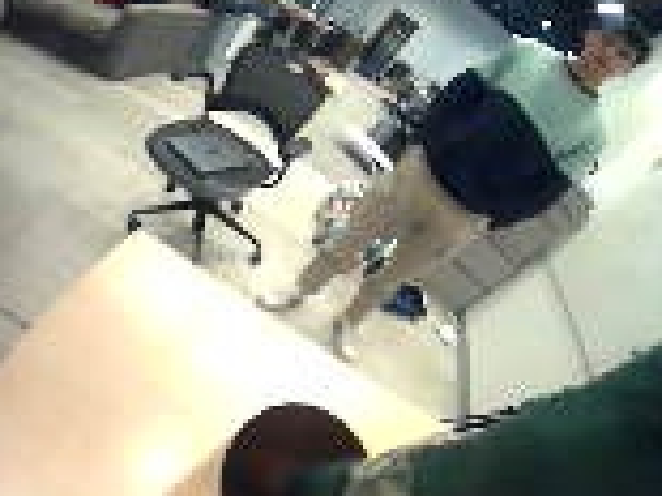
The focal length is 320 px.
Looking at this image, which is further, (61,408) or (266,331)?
(266,331)

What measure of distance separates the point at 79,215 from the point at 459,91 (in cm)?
153.5

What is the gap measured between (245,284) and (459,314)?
1694mm

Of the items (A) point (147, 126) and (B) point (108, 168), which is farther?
(A) point (147, 126)

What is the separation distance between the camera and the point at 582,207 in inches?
67.29

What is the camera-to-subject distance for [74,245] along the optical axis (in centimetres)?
112.7

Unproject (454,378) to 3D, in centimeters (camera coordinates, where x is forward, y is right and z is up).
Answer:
(184.9, 80.4, -80.9)

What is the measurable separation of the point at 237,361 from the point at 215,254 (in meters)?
1.130

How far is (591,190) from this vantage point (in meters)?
1.893

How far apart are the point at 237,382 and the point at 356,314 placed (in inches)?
42.30

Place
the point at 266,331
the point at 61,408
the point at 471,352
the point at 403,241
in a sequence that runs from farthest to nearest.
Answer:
the point at 471,352, the point at 403,241, the point at 266,331, the point at 61,408

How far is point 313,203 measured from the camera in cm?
233.7

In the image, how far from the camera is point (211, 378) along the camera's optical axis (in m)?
0.393

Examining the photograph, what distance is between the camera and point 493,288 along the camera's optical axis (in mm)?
2168

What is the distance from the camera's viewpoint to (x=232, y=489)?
0.118 metres

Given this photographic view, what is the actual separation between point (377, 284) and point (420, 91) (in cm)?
411.3

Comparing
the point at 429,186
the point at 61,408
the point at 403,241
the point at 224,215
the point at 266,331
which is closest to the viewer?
the point at 61,408

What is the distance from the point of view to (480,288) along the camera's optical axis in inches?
87.08

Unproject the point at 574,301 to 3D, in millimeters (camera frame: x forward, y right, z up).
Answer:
(1437, 1299, -216)

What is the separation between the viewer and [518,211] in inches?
37.18

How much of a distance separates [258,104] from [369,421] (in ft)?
4.101

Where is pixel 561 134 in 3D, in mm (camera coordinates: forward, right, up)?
(811, 654, 370)

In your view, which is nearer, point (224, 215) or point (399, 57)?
point (224, 215)
